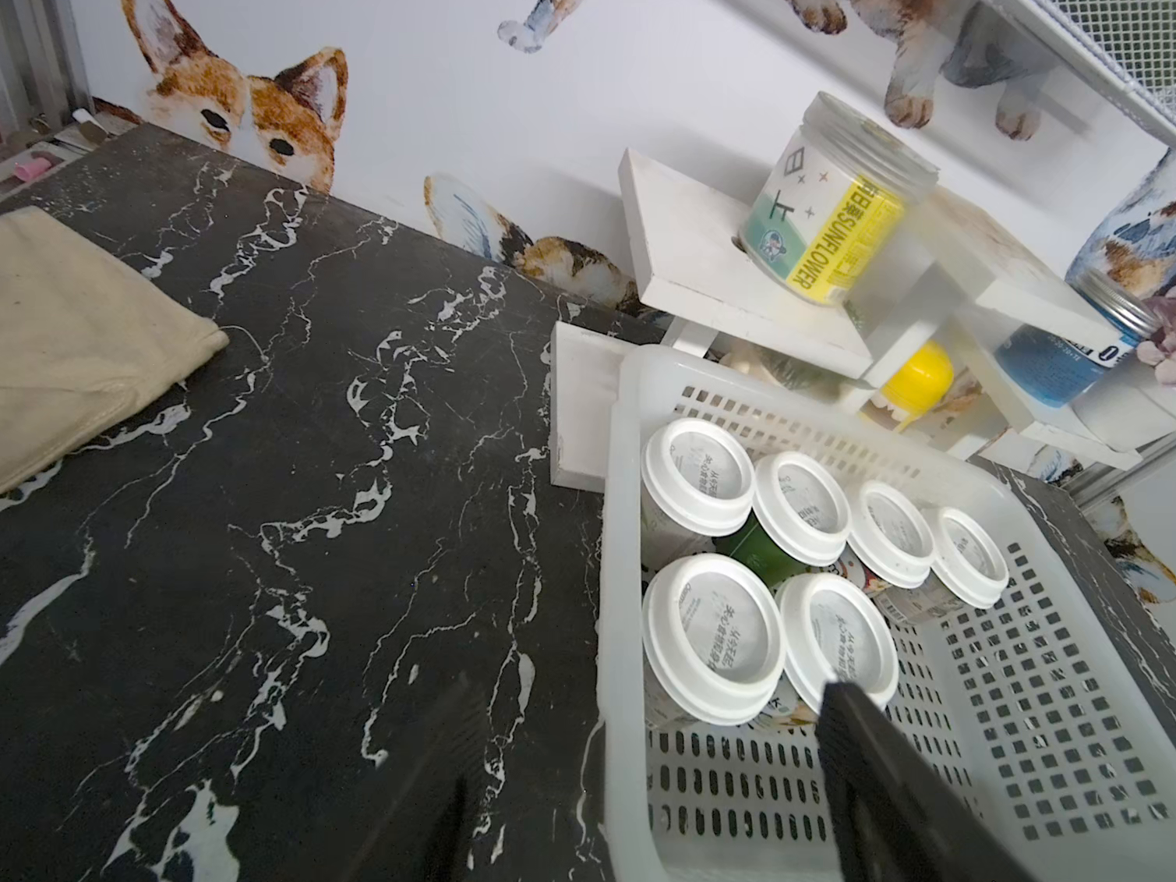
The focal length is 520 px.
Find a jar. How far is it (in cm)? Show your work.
Position in the image: (842, 185)
Edges: (776, 164), (882, 244)
Size in the image = sqrt((882 - 776)^2 + (244 - 164)^2) = 133 px
Physical size: about 7.6 cm
Depth = focal length * physical size / size in the image = 520 * 7.6 / 133 = 29.7 cm
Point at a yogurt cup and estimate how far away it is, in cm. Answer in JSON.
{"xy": [711, 625], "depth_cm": 24.5}
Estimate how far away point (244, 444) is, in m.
0.28
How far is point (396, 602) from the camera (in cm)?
26.5
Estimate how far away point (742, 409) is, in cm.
35.2
